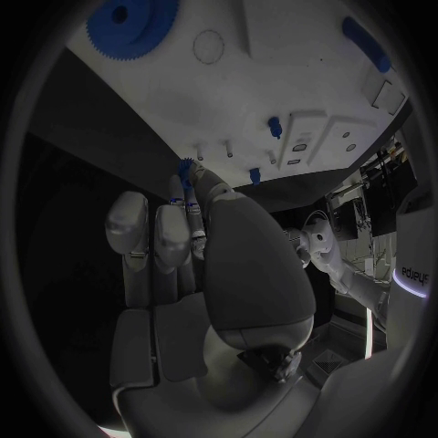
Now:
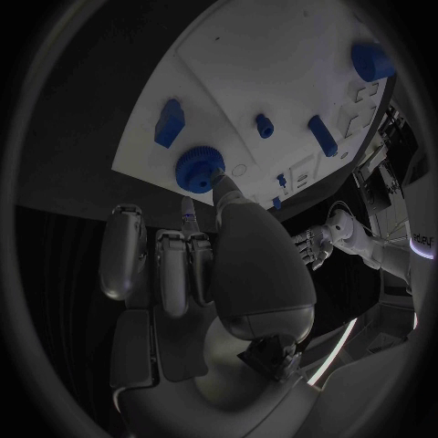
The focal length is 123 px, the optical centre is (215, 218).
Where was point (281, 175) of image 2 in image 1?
[276, 119]
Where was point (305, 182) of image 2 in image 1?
[298, 158]
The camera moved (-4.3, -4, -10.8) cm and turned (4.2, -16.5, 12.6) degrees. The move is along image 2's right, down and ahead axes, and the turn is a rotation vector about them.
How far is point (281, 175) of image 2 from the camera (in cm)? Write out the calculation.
In image 1: (276, 119)
Lens distortion: too large to triangulate
Estimated depth ≈ 21.2 cm
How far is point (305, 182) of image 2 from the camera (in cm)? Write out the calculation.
In image 1: (298, 158)
Lens distortion: too large to triangulate
Estimated depth ≈ 25.1 cm
